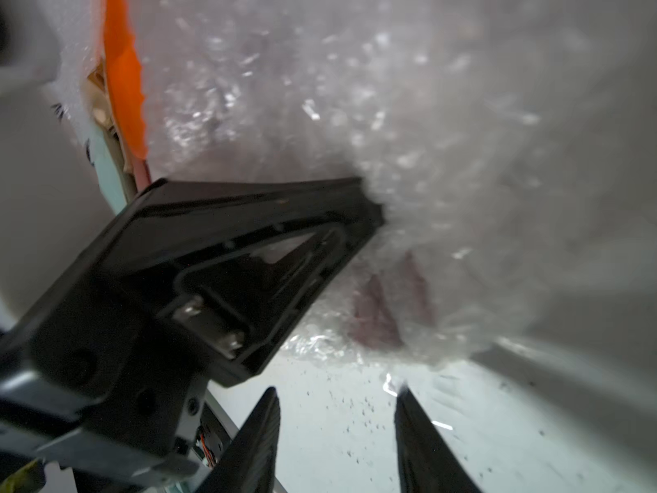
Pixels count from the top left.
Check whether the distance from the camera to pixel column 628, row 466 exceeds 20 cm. nope
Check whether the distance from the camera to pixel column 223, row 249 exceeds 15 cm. nope
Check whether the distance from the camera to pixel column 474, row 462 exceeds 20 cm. nope
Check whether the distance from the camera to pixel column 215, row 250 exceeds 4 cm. yep
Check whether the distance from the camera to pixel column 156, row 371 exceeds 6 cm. yep
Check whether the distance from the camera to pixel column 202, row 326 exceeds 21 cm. nope
